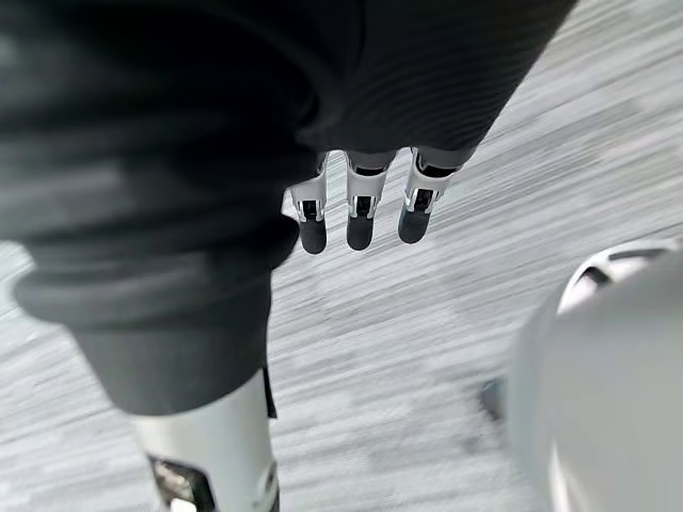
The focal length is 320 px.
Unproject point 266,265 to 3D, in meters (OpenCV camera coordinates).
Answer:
(-0.013, -0.001, 0.061)

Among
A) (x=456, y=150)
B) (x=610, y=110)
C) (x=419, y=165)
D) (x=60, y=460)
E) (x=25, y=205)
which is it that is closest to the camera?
(x=25, y=205)

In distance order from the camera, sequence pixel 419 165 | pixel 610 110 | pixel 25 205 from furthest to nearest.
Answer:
pixel 610 110
pixel 419 165
pixel 25 205

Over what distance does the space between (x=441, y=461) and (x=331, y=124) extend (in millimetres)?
620

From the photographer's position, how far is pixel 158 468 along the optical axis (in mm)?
70

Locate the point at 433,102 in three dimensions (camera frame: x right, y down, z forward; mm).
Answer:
(22, -37, 72)

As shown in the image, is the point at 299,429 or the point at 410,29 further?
the point at 299,429

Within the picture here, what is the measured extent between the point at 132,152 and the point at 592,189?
674 millimetres

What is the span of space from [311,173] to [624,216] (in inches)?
25.55

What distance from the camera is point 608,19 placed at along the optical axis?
0.541m

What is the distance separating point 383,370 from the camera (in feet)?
1.972

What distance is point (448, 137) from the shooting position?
3.52 inches

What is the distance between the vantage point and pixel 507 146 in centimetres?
57.2

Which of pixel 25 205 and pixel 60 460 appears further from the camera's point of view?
pixel 60 460

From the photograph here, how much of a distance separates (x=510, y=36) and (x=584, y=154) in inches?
24.78

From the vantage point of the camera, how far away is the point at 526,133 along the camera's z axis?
0.564 m

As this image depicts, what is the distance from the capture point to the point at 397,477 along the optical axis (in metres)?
0.563

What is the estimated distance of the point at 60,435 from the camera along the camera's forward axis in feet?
2.841

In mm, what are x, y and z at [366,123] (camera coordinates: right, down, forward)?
(8, -36, 78)

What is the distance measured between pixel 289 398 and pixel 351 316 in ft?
0.683

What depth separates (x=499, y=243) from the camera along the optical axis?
1.847 ft

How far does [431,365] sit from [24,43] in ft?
2.014
